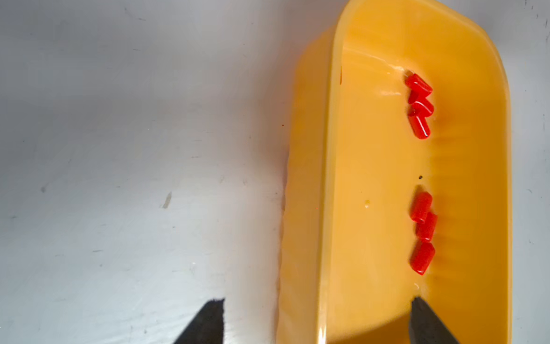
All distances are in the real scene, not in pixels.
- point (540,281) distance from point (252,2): 43.1 centimetres
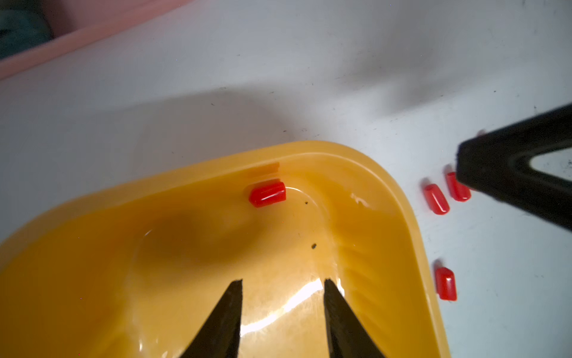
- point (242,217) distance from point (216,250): 2.5 centimetres
